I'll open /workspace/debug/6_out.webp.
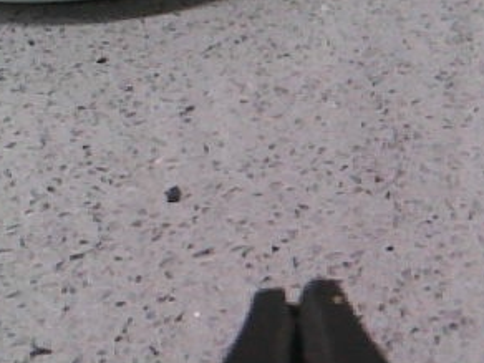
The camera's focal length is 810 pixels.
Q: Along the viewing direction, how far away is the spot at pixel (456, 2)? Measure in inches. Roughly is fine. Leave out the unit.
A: 10
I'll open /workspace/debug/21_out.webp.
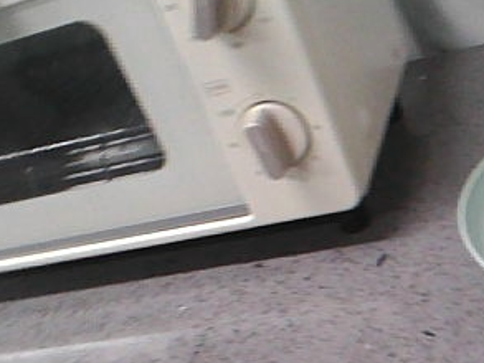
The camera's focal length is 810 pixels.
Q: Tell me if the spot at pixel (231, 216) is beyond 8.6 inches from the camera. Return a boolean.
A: True
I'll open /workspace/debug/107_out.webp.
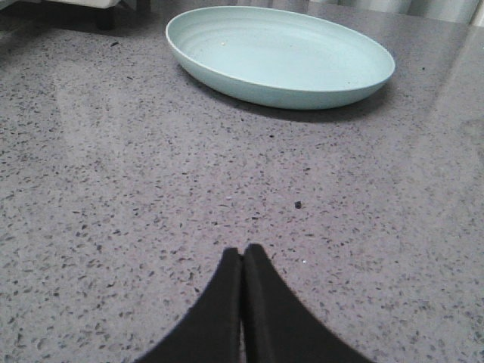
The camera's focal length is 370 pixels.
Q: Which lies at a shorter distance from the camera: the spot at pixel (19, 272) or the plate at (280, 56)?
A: spot at pixel (19, 272)
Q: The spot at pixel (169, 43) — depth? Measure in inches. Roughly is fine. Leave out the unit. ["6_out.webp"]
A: 10
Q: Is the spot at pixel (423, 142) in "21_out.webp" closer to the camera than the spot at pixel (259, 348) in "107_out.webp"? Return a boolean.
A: False
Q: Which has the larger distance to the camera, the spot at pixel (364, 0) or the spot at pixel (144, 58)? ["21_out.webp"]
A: spot at pixel (364, 0)
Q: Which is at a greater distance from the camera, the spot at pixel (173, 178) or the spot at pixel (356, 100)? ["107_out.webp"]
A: spot at pixel (356, 100)
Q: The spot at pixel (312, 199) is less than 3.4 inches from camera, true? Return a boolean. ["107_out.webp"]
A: False
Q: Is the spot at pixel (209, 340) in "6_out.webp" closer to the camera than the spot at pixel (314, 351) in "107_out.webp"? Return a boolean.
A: False
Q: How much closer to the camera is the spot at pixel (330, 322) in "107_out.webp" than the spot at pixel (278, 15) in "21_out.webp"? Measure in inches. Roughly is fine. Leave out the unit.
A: 9
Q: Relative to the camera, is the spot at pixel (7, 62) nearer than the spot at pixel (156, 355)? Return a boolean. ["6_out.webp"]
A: False
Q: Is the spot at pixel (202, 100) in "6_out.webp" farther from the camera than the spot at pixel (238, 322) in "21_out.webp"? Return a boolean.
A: False
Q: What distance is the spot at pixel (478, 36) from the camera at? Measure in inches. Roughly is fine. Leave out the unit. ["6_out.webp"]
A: 10
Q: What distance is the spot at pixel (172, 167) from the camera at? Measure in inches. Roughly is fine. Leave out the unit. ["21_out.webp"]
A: 18
